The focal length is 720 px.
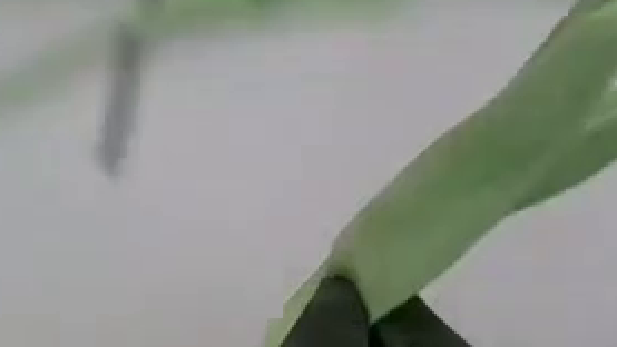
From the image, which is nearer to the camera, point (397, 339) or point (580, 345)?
point (397, 339)

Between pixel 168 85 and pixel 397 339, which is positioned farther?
pixel 168 85

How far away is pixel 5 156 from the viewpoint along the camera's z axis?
0.957ft

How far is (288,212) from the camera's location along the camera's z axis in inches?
11.91

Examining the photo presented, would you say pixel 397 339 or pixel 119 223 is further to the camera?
pixel 119 223

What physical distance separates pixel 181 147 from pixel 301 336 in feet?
0.74

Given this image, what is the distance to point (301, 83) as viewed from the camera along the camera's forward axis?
0.998 ft

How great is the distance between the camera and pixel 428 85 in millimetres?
309

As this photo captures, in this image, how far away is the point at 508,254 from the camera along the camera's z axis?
12.22 inches

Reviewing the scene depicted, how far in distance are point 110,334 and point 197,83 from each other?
0.361ft

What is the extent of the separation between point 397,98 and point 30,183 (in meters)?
0.16

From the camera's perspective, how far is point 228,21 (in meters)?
0.30

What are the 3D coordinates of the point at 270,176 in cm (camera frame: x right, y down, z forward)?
(-1.6, 0.2, 30.2)

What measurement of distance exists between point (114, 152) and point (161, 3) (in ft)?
0.21

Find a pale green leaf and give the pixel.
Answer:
[355,261]

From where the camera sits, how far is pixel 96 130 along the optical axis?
0.30 m

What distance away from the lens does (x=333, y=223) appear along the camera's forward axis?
0.30m

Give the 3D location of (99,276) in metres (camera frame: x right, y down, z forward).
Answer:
(-0.086, 0.043, 0.295)
